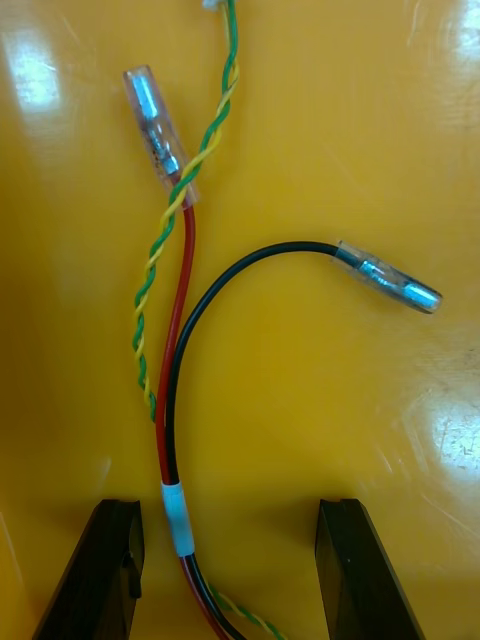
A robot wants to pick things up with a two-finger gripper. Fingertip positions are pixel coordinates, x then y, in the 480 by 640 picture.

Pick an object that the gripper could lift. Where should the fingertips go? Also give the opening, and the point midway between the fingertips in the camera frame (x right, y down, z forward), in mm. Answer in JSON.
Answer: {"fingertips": [[337, 388], [469, 162]], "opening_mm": 50, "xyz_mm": [33, -7, 78]}

